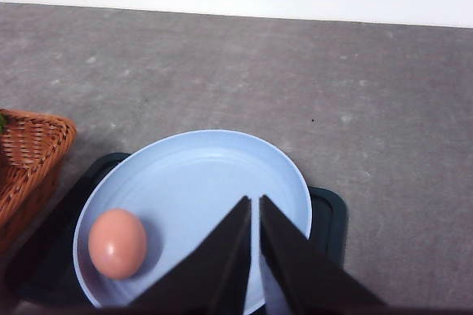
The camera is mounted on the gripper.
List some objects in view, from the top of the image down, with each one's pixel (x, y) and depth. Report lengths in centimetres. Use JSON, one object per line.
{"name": "light blue plate", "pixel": [180, 186], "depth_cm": 36.5}
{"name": "orange round object", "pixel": [118, 242], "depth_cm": 28.2}
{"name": "black tray", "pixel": [42, 272], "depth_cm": 30.9}

